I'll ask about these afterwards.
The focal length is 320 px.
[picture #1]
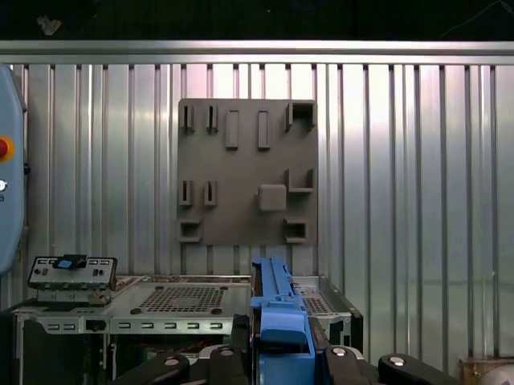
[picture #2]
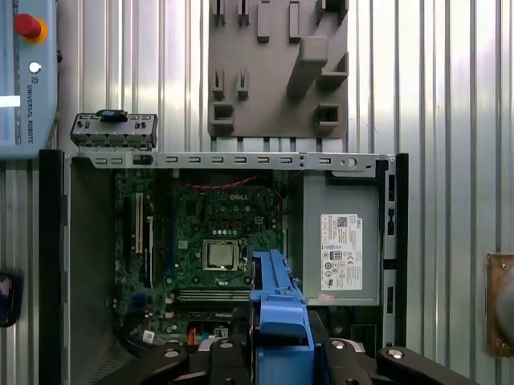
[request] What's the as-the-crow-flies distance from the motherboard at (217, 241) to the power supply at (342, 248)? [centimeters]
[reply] About 19.6 centimetres.
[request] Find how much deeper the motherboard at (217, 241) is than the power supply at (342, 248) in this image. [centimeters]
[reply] About 13.3 centimetres.
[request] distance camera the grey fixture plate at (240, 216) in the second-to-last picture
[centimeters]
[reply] About 46.8 centimetres.
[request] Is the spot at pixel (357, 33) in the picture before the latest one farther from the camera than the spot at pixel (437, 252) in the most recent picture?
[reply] Yes.
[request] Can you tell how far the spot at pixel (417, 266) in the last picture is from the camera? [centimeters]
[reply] About 48.6 centimetres.
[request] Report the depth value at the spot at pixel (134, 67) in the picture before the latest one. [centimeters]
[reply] About 47.9 centimetres.
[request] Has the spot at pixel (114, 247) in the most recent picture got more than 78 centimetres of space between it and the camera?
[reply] No.
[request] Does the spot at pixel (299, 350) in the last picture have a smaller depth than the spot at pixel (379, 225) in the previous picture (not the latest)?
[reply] Yes.
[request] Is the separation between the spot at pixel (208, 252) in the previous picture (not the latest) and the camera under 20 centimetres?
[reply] No.
